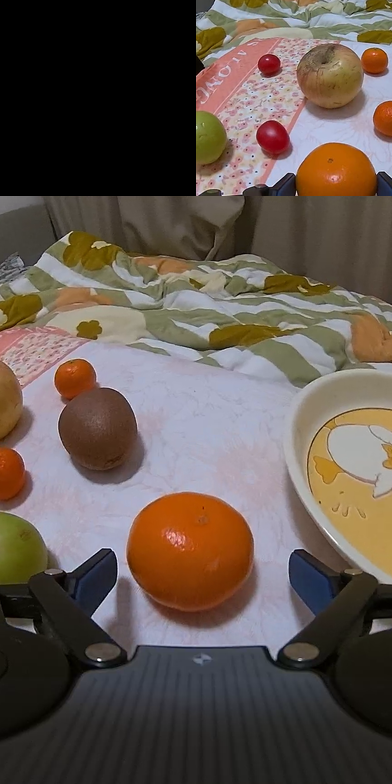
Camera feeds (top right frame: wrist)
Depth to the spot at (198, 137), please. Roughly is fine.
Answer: roughly 8 in
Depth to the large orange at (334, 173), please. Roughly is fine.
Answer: roughly 5 in
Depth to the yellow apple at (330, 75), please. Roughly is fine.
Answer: roughly 8 in
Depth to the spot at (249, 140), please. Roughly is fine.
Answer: roughly 9 in
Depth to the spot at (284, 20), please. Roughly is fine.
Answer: roughly 38 in
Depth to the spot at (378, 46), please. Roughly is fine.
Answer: roughly 14 in
